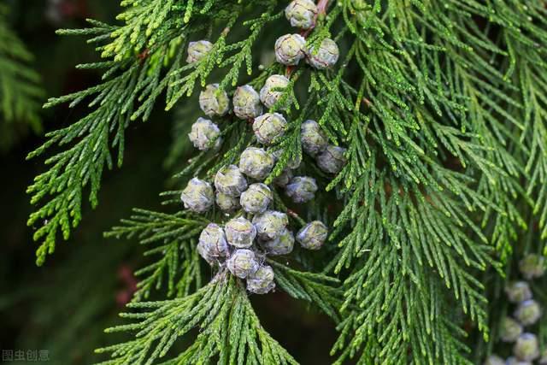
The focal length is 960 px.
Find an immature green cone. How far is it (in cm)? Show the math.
Pixel: (213, 244)
Endpoints: (212, 223), (213, 261)
Size in the image = √((213 − 212)² + (261 − 223)²) = 38 px
Real size ≈ 1.0 cm
Distance = focal length × real size / size in the image = 960 × 1.0 / 38 = 25.3 cm
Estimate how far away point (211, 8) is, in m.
0.269
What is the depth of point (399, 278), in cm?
26.4
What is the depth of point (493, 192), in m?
0.280
